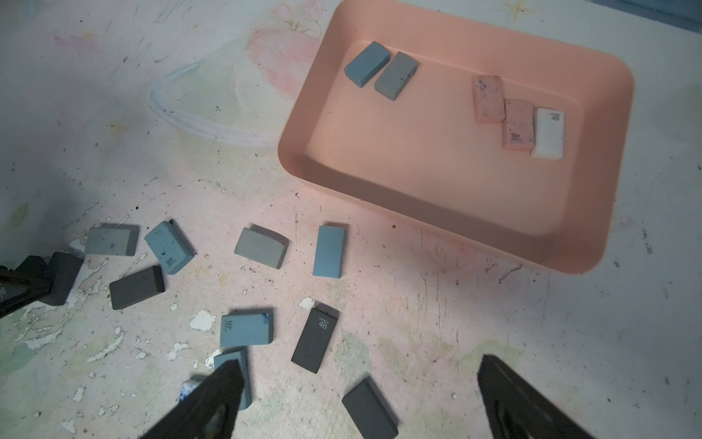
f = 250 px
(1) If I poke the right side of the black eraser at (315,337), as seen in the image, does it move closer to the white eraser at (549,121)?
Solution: No
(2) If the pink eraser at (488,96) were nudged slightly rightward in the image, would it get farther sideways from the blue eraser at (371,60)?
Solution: Yes
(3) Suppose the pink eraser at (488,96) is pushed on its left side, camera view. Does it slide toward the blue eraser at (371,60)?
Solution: No
